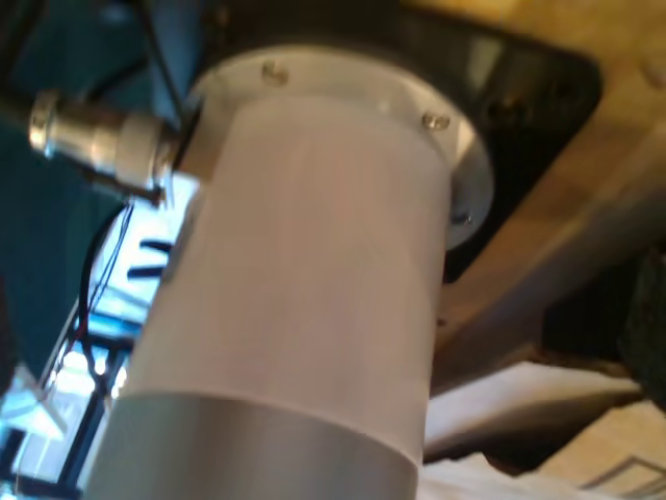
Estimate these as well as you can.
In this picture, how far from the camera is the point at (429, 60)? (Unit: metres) Maybe 0.187m.
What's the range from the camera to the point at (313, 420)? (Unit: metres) Its depth is about 0.148m.
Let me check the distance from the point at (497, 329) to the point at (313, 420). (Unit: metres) Somewhere around 0.212m.
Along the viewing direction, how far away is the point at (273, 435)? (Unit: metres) Estimated at 0.144m.
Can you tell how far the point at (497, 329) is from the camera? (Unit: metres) About 0.338m from the camera.
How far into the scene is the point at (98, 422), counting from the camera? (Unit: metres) Around 2.447m.
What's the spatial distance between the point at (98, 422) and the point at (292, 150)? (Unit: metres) roughly 2.519m
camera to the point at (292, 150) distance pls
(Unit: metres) Somewhere near 0.185m.
